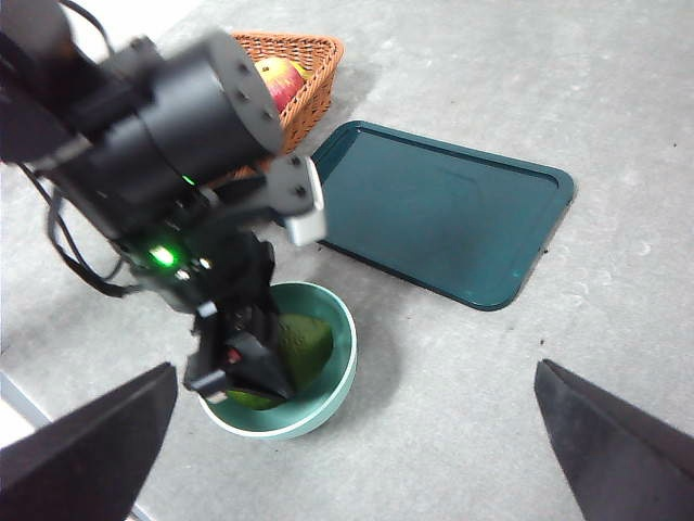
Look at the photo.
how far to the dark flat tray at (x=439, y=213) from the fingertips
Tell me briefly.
About 13.9 inches.
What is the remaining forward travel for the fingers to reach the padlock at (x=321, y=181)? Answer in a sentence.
I can't find the padlock in this picture.
